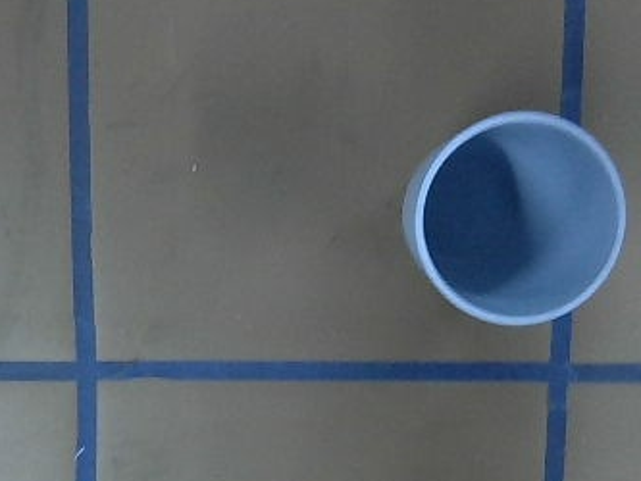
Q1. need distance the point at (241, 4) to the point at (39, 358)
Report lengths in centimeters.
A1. 19.9 centimeters

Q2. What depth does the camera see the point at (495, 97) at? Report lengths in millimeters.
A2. 441 millimeters

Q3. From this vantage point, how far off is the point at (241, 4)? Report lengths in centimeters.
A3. 43.1 centimeters

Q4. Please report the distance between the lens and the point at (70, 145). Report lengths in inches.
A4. 17.0 inches

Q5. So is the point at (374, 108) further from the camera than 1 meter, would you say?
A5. no

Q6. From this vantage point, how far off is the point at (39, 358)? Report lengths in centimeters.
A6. 43.7 centimeters

